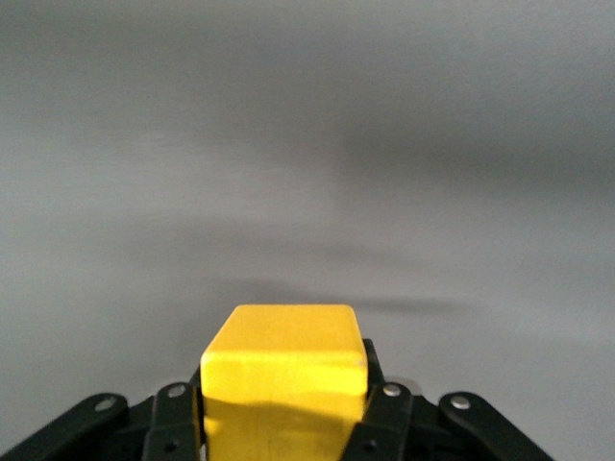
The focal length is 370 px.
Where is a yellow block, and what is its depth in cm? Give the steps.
Position in the image: (284, 367)
Edge pixels: (201, 383), (366, 383)
Span in pixels = 366 - 201 = 165 px
True span ≈ 4.8 cm
Distance = focal length * true span / span in pixels = 370 * 4.8 / 165 = 10.8 cm
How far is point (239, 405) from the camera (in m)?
0.11
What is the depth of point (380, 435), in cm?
8.8
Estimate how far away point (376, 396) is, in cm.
11.1
